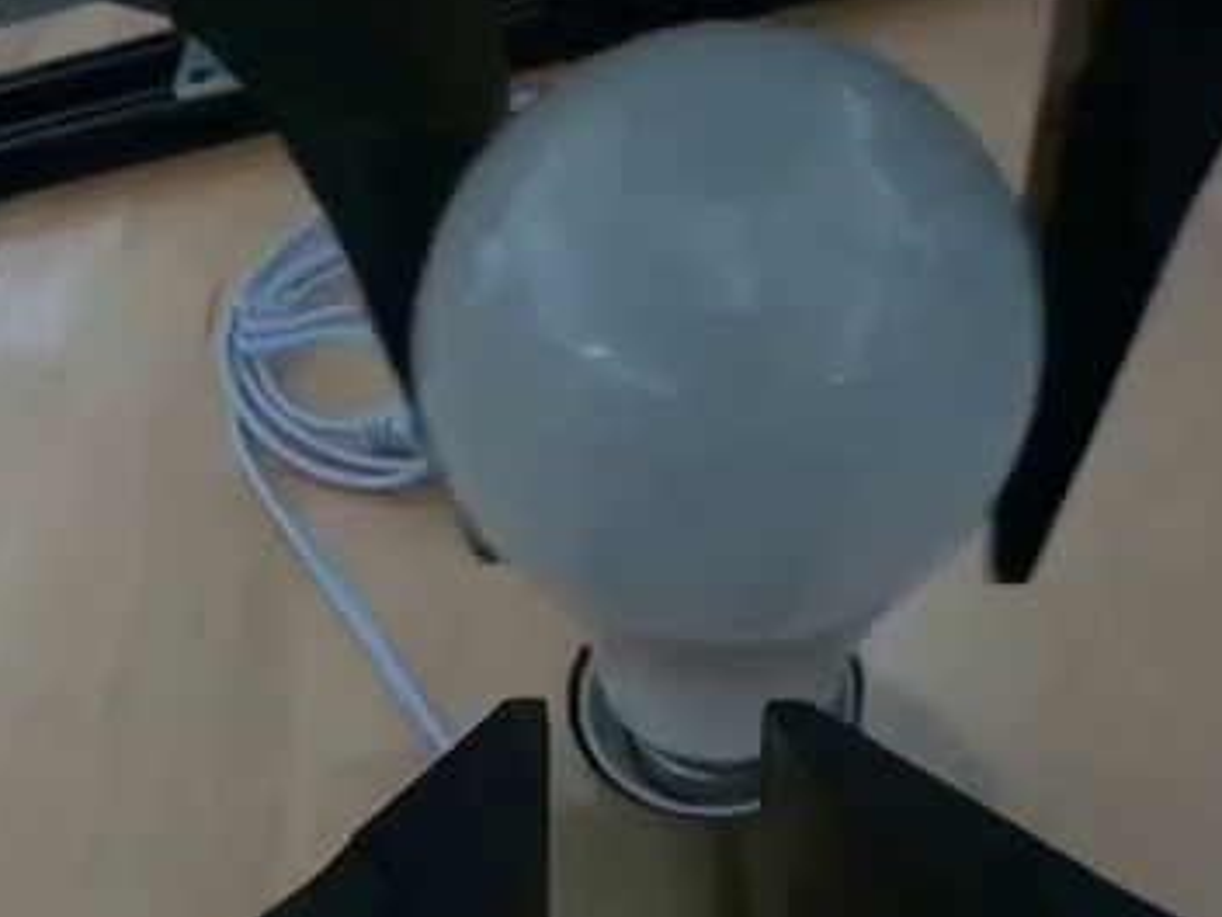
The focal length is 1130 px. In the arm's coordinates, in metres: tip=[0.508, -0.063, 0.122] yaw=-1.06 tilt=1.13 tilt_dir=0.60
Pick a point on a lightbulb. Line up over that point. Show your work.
Lightbulb: at (727, 303)
Where the gripper would land: (650, 746)
Gap right in the picture ≈ 0.012 m
Gap up in the picture ≈ 0.011 m
Picture right, in the arm's axes = (cos(yaw), sin(yaw)) = (cos(-1.06), sin(-1.06)) = (0.489, -0.872)
Picture up, in the arm's axes = (-sin(yaw), cos(yaw)) = (0.872, 0.489)
Move = gap right · picture right + gap up · picture up = 0.012 · (0.489, -0.872) + 0.011 · (0.872, 0.489) = (0.015, -0.005) m
New position = tip + move = (0.508, -0.063) + (0.015, -0.005) = (0.523, -0.068) m
Distance to move = √(0.015² + (-0.005)²) = 0.016 m
Lined up to begin with (within 0.02 m)? 0.016 < 0.02, so yes
